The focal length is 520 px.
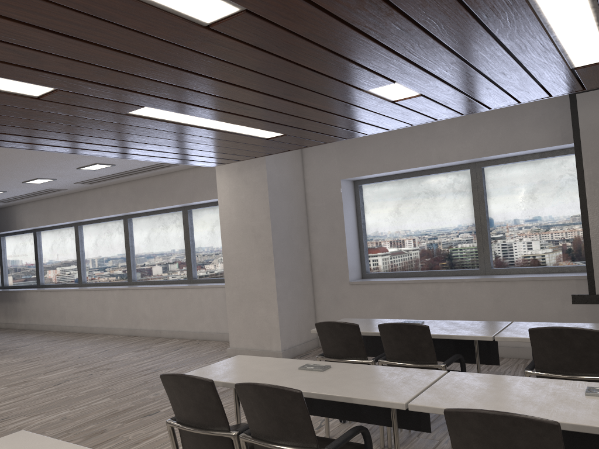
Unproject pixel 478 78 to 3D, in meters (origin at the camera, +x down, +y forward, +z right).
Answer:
(-0.91, 3.22, 1.11)

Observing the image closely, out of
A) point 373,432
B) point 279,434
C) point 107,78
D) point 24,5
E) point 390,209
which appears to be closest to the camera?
point 24,5

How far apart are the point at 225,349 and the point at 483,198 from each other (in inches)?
169

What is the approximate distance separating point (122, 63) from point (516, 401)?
2.36 meters

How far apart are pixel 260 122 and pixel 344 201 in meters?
3.51

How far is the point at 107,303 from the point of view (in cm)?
1032

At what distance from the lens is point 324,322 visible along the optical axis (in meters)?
3.87

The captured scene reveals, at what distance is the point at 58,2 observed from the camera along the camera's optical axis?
5.98ft

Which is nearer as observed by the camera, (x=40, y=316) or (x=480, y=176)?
(x=480, y=176)

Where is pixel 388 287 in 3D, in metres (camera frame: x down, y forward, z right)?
(0.83, 6.83, 1.18)

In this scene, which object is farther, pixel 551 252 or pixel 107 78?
pixel 551 252

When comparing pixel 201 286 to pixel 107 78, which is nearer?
pixel 107 78

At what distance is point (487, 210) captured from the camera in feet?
21.3

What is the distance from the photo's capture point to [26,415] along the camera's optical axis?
208 inches

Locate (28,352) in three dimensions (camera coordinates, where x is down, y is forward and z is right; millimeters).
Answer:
(2215, 8966, -4676)

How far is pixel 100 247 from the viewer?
1111 centimetres

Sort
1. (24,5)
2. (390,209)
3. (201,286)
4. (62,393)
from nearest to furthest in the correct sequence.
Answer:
1. (24,5)
2. (62,393)
3. (390,209)
4. (201,286)

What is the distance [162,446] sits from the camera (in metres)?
4.15

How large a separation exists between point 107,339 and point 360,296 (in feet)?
17.1

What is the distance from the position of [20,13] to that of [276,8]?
36.9 inches

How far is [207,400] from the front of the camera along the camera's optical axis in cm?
257

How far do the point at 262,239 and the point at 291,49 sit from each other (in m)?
4.57

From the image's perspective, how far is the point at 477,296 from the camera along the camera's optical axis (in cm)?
618
